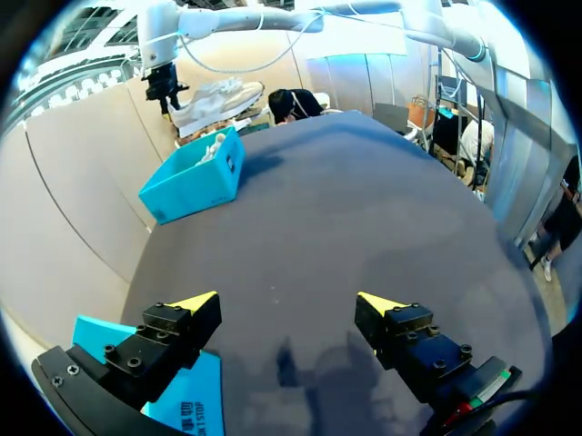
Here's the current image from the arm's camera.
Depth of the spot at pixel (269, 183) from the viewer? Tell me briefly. 55.4 centimetres from the camera.
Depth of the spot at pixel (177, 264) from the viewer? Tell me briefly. 40.3 centimetres from the camera.
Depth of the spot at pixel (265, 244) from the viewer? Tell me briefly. 38.5 centimetres from the camera.
